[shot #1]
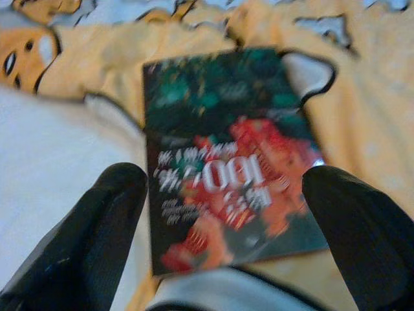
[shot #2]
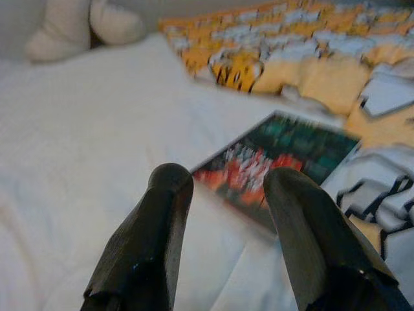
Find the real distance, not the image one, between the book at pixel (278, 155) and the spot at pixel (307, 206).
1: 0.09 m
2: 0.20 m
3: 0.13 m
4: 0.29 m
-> 4: 0.29 m
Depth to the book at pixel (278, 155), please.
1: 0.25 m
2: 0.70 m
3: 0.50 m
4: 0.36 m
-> 4: 0.36 m
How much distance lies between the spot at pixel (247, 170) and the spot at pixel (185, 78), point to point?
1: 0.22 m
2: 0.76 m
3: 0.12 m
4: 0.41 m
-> 4: 0.41 m
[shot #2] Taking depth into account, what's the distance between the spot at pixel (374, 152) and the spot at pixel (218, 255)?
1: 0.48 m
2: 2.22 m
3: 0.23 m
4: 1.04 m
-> 3: 0.23 m
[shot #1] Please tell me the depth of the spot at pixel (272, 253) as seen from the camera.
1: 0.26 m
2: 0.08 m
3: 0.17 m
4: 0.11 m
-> 3: 0.17 m
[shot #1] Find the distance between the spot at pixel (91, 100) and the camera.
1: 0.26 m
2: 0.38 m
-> 1: 0.26 m
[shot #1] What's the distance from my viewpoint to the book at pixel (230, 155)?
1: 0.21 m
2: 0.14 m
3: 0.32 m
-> 1: 0.21 m
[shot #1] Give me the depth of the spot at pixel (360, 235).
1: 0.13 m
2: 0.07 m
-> 2: 0.07 m
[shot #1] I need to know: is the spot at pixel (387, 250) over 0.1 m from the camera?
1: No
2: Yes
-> 1: No
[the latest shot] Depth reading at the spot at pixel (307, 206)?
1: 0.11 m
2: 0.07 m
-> 2: 0.07 m
